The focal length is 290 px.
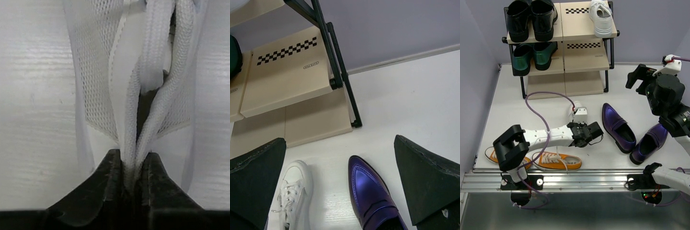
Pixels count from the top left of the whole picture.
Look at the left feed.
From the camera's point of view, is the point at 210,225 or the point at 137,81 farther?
the point at 137,81

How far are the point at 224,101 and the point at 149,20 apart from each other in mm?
109

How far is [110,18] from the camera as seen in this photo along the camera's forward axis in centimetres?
13.2

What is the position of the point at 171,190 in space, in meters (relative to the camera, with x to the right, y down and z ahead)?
(0.018, 0.024, 0.091)

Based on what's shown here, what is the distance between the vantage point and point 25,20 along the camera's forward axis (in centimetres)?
22.0

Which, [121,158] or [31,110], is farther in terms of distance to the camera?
[31,110]

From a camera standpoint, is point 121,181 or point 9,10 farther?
point 9,10

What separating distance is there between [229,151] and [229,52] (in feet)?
0.229

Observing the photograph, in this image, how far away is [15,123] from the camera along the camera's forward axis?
0.225 meters

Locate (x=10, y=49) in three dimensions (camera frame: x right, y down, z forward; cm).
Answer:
(-7.5, -4.7, 22.3)

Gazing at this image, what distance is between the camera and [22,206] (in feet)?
0.748

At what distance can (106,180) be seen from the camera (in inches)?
4.07

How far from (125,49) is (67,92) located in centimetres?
10.2

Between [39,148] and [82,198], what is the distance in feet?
0.472

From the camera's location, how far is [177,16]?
118 mm

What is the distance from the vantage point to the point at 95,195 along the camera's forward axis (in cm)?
9.0

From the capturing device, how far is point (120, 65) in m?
0.125

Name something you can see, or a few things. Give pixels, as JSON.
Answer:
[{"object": "white sneaker", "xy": [101, 54]}]
